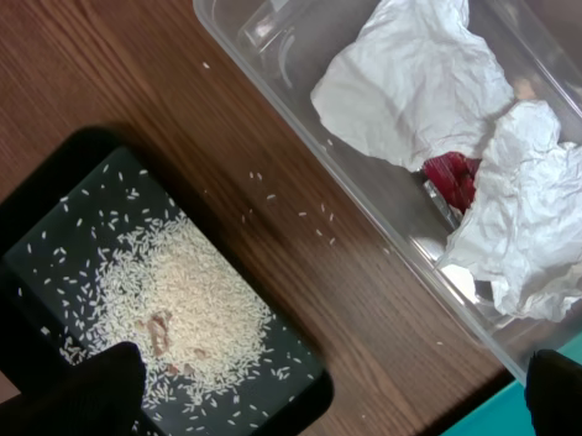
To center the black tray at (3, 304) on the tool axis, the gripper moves 28 cm left and 13 cm down.
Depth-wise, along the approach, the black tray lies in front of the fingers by 20 cm.
